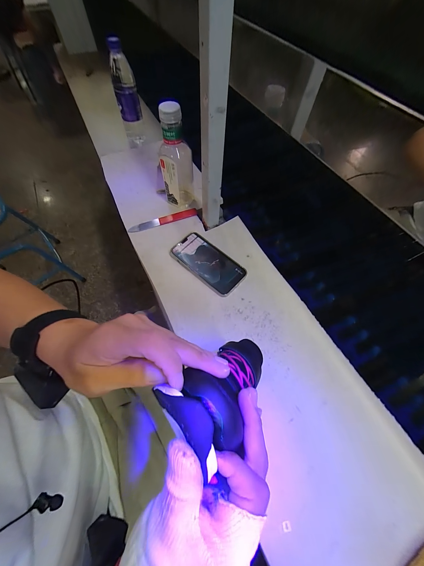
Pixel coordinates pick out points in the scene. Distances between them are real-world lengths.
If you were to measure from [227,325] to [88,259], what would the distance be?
1279 mm

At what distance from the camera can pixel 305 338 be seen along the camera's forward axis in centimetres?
40.5

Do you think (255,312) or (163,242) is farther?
(163,242)

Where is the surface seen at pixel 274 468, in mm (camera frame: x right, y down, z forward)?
(89, 265, 318)

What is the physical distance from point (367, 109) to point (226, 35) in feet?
1.751

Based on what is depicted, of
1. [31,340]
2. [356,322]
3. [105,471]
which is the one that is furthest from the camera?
[356,322]

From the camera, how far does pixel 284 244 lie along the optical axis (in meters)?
0.599

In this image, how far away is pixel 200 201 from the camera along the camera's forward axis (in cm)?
57.6

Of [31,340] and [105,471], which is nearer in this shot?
[31,340]

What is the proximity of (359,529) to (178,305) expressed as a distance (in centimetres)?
40.3

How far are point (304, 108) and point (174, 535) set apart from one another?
0.565 meters

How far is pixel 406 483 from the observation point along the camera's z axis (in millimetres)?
306

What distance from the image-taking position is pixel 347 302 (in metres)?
0.520

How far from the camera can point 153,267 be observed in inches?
18.76

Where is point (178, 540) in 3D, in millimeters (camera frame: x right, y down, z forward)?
(-22, 169, 146)

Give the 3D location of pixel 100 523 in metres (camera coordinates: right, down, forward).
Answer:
(-0.107, 0.231, 0.214)

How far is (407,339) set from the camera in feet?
1.586

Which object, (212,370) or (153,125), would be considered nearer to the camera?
(212,370)

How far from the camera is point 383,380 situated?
0.442m

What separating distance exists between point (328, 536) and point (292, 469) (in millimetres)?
73

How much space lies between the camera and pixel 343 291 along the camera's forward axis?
536 mm

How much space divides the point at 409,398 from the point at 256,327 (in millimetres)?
324

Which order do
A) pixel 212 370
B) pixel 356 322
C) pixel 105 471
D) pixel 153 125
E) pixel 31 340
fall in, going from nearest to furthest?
pixel 212 370 < pixel 31 340 < pixel 105 471 < pixel 356 322 < pixel 153 125
